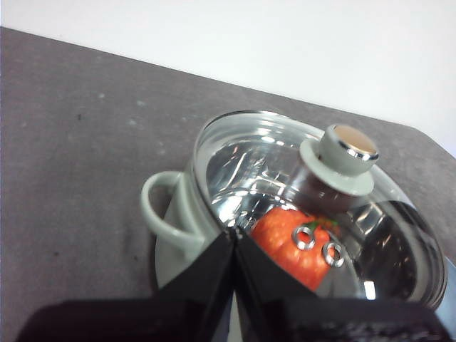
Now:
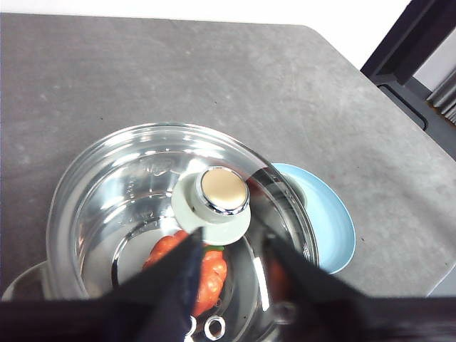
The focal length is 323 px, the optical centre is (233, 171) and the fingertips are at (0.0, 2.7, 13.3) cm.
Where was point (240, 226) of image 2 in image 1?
[364, 186]
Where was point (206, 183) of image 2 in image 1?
[337, 130]
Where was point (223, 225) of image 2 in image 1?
[348, 179]
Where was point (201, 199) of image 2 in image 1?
[332, 139]
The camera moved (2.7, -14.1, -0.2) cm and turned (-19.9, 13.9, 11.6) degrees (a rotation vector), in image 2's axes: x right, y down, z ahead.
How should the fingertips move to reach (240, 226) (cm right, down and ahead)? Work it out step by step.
Same point in image 1: (364, 186)
Lens distortion: small
Corrected for the turn = (364, 186) rotated by (19.9, -13.9, -11.6) degrees = (273, 55)
Parallax in y = 55 - 226 = -171 px
Pixels from centre = 55 - 171 = -116 px
Depth = (focal length * move down - pixels from centre * move ahead) / parallax = (323 * (-14.1) - (-116) * (-0.2)) / (-171) = (-4554.3 - 23.2) / (-171) = -4577.5 / (-171) = 26.8 cm
Right of the camera = (x - centre x) * depth / focal length = (240 - 233) * 26.8 / 323 = 0.6 cm
Down from the camera = (y - centre y) * depth / focal length = (226 - 171) * 26.8 / 323 = 4.6 cm
Offset = (right, down, depth) - fingertips = (0.6, 4.6, 26.8) - (0.0, 2.7, 13.3) = (0.6, 1.9, 13.5) cm
Between the fingers? no
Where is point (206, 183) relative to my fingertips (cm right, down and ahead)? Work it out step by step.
Same point in image 1: (337, 130)
Lens distortion: small
Corrected for the turn = (337, 130) rotated by (19.9, -13.9, -11.6) degrees = (239, -4)
Parallax in y = -4 - 183 = -187 px
Pixels from centre = -4 - 171 = -175 px
Depth = (focal length * move down - pixels from centre * move ahead) / parallax = (323 * (-14.1) - (-175) * (-0.2)) / (-187) = (-4554.3 - 35) / (-187) = -4589.3 / (-187) = 24.5 cm
Right of the camera = (x - centre x) * depth / focal length = (206 - 233) * 24.5 / 323 = -2.0 cm
Down from the camera = (y - centre y) * depth / focal length = (183 - 171) * 24.5 / 323 = 0.9 cm
Offset = (right, down, depth) - fingertips = (-2.0, 0.9, 24.5) - (0.0, 2.7, 13.3) = (-2.0, -1.8, 11.2) cm
Between the fingers? no
